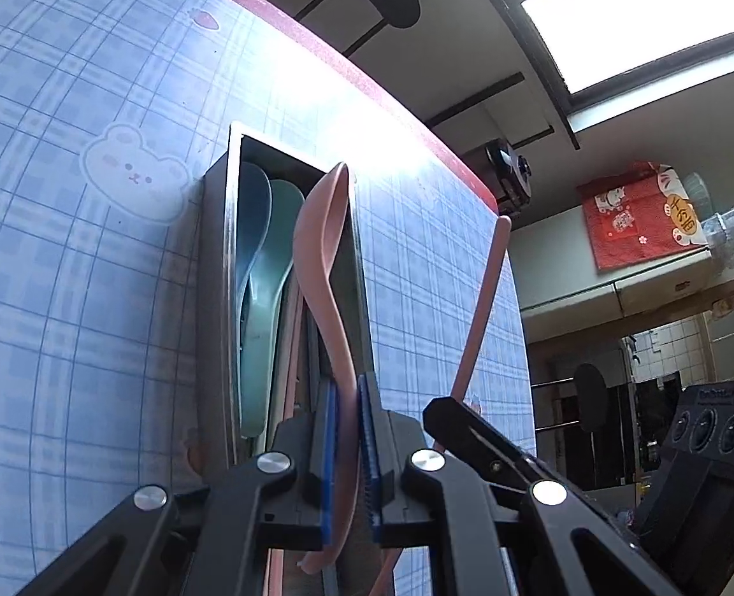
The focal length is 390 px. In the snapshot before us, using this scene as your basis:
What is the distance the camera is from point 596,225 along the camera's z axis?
160.7cm

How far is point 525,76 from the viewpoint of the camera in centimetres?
117.4

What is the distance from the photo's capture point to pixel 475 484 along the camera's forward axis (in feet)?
0.24

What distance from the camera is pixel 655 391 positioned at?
2955mm

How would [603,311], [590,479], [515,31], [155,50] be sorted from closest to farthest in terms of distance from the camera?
[155,50], [515,31], [603,311], [590,479]

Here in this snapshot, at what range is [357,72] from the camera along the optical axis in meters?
0.41

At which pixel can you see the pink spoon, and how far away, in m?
(322, 264), 0.126 m

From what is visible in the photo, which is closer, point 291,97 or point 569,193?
point 291,97

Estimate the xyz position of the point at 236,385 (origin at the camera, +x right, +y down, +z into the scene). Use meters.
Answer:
(-0.054, 0.037, 0.155)

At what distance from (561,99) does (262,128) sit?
65.10 inches

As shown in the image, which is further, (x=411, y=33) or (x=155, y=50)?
(x=411, y=33)

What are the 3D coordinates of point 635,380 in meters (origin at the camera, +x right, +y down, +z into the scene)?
(2.615, 0.803, 3.109)

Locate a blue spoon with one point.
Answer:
[251, 238]

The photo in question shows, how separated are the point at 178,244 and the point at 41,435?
0.396ft

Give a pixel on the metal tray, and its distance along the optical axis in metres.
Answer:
(217, 289), 0.166 metres

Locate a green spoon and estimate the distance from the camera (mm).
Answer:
[274, 277], 211 mm

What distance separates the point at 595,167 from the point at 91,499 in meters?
2.09

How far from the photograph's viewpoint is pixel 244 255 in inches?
7.82

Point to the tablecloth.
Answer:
(12,200)

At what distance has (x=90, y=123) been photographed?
15.8cm

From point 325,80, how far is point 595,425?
4.441 ft

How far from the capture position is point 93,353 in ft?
0.47
